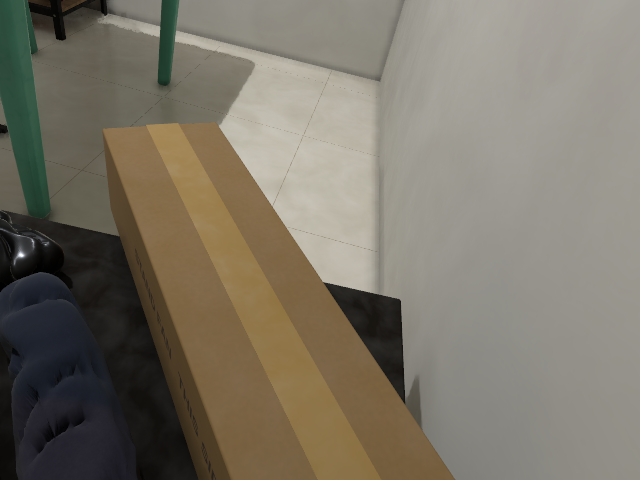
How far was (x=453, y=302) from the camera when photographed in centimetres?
71.1

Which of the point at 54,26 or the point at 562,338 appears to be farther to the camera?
the point at 54,26

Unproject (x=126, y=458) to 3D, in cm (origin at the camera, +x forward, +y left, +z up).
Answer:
(42.9, 18.0, -20.3)

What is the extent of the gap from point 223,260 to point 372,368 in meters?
0.201

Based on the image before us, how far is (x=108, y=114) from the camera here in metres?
1.660

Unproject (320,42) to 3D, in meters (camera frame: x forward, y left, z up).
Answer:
(2.358, -0.003, 1.008)

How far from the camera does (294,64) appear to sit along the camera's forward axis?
2384 millimetres

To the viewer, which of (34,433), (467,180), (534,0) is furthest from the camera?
(467,180)

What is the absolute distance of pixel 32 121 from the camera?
102.1 cm

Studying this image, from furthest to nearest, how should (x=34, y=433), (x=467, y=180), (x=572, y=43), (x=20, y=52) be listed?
(x=20, y=52), (x=467, y=180), (x=572, y=43), (x=34, y=433)

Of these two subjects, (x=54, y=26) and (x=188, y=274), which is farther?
(x=54, y=26)

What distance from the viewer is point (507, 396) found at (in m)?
0.497

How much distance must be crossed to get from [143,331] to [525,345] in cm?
46.1

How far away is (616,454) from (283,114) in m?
1.787

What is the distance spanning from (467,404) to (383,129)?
1484 millimetres

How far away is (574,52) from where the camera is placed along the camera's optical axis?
521mm

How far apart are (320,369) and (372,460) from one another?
0.302 feet

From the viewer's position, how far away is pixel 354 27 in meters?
2.295

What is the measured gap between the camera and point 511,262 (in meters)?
0.556

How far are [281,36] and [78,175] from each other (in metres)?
1.398

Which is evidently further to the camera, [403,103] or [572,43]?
[403,103]

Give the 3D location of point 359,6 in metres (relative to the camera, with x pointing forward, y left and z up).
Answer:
(2.232, -0.191, 1.129)

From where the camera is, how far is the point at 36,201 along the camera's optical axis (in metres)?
1.163
